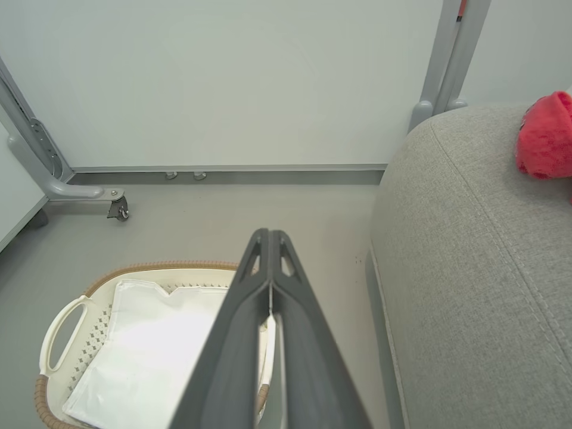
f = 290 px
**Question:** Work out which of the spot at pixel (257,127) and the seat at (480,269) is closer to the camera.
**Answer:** The seat at (480,269) is closest.

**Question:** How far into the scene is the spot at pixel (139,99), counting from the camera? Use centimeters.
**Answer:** The camera is 66.3cm from the spot at pixel (139,99).

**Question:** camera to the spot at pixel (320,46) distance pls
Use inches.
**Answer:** 22.8in, roughly.

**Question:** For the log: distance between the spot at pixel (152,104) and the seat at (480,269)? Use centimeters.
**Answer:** Best guess: 70.6cm.

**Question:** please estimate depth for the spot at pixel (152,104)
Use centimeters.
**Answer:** The depth is 67.2cm.

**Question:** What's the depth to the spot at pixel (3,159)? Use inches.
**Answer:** It's about 23.4in away.

